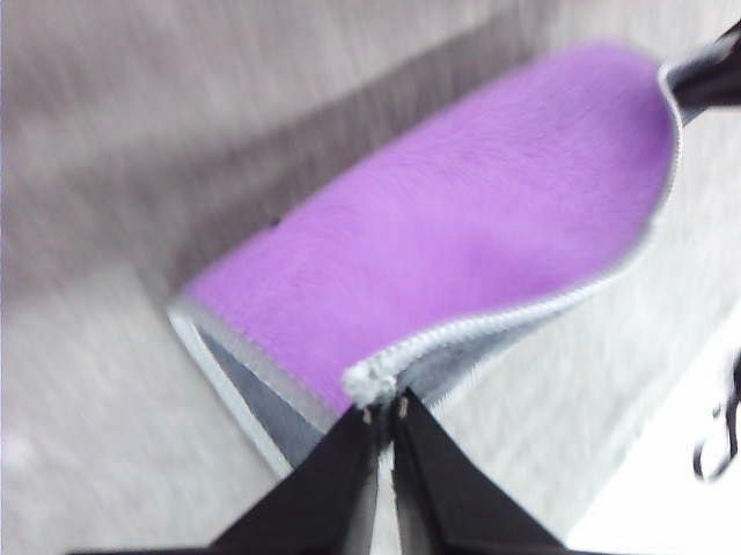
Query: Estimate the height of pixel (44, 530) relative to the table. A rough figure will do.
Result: 0 inches
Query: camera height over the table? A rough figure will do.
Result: 7 inches
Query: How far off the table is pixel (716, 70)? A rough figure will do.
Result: 3 inches
